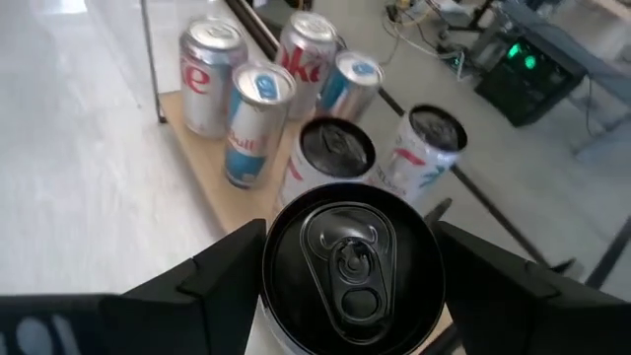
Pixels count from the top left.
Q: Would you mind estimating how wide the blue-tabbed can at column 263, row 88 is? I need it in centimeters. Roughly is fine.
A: 5 cm
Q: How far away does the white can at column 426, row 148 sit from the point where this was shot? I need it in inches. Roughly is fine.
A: 10 in
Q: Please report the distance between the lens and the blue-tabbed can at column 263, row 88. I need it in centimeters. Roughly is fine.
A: 26 cm
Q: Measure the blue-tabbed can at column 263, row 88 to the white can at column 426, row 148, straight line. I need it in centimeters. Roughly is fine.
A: 14 cm
